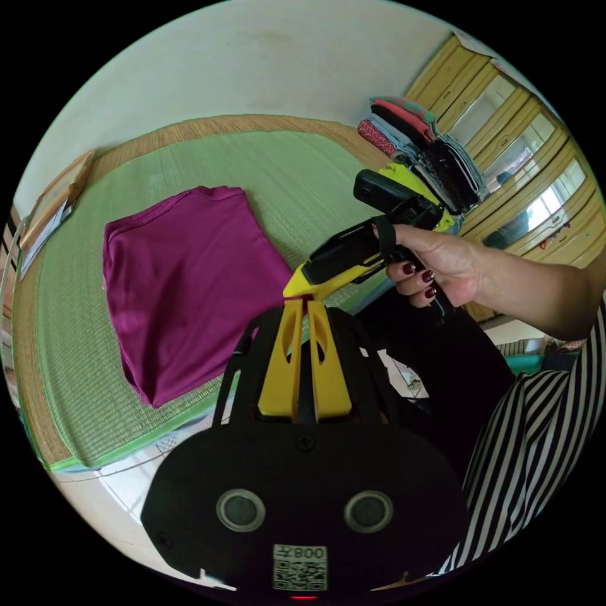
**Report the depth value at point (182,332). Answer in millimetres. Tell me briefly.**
The camera sees point (182,332) at a depth of 214 millimetres.

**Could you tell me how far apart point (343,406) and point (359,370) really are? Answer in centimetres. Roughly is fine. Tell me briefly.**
Measured point to point, point (343,406) and point (359,370) are 2 centimetres apart.

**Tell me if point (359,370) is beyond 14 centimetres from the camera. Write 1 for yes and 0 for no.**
0

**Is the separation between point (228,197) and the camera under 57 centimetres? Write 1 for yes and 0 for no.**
1

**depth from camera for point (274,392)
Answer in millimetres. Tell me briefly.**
The camera is separated from point (274,392) by 68 millimetres.

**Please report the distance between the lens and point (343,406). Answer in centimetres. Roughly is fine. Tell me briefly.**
Seen from the camera, point (343,406) lies at a depth of 6 centimetres.

